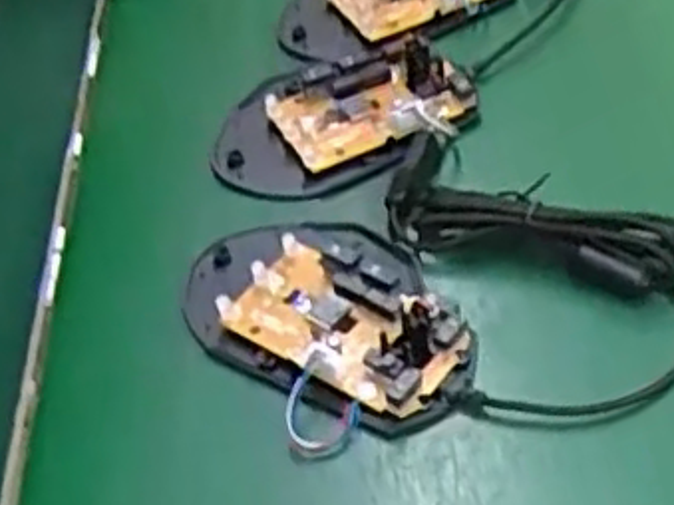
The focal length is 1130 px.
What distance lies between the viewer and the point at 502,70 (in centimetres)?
47.6

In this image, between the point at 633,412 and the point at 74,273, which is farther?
the point at 74,273

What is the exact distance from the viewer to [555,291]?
1.289 ft

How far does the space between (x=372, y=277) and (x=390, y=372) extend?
0.132 feet

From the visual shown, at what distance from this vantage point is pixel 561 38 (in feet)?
1.610

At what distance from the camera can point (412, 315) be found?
1.226ft

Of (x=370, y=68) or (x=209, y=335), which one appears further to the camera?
(x=370, y=68)

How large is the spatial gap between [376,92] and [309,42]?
61 mm

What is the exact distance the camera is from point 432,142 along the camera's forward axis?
44.5cm

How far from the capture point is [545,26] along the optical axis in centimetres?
49.1

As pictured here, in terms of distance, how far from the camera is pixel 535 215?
0.396 m

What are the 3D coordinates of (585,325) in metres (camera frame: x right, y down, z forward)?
(0.085, 0.025, 0.382)

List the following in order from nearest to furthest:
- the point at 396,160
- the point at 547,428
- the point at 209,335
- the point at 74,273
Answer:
the point at 547,428 < the point at 209,335 < the point at 396,160 < the point at 74,273

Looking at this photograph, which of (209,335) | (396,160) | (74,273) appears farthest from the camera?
(74,273)

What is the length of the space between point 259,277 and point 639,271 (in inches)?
5.24

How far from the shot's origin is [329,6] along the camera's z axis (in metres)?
0.508

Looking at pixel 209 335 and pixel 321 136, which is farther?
pixel 321 136

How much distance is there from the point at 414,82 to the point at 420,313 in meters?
0.125

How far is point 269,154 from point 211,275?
7.0cm

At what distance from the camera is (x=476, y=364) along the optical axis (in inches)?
14.65

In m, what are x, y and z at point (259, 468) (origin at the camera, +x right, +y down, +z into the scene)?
(-0.026, 0.071, 0.373)

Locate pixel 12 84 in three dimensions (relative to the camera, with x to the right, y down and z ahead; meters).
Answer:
(-0.165, -0.086, 0.588)

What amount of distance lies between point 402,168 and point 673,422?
0.146 metres
